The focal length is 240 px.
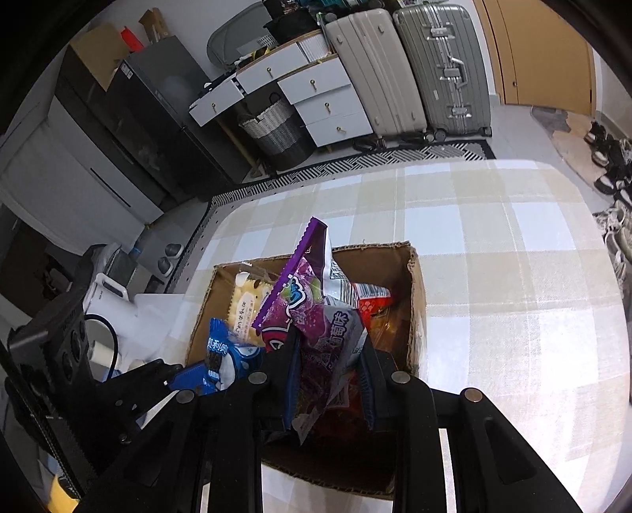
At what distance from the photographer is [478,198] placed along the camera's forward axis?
26.9 centimetres

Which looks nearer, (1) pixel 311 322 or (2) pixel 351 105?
(1) pixel 311 322

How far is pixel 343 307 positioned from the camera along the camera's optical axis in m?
0.111

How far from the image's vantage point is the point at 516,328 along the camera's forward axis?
0.589 feet

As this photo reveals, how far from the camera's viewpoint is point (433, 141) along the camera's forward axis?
1.128m

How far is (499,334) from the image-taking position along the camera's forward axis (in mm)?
186

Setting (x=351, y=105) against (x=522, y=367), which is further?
(x=351, y=105)

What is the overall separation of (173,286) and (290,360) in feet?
5.876

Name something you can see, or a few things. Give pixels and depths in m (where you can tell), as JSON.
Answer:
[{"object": "red packet", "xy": [371, 296]}, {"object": "purple grape-flavour packet", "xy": [316, 316], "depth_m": 0.110}, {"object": "white kettle", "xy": [103, 300]}, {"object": "table", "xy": [494, 257], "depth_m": 0.226}]

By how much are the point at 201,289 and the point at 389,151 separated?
124.7 centimetres

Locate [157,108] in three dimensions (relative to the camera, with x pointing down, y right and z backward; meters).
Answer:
(-1.172, -1.209, -1.097)

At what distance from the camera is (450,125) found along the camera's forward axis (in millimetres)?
1007

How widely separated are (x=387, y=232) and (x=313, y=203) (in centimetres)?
15.5

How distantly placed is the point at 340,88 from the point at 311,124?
12.41 inches

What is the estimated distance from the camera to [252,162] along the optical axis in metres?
1.731

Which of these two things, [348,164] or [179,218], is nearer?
[348,164]

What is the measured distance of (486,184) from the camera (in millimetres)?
274

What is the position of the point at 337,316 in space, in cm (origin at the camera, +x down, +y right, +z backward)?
(2.0, 0.5, -10.9)
